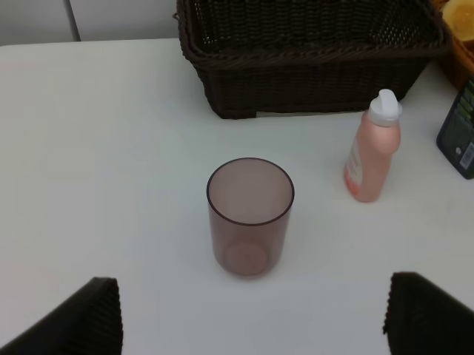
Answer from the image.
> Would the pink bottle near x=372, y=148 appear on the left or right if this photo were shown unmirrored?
right
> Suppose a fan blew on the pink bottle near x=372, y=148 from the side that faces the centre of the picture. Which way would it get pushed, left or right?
right
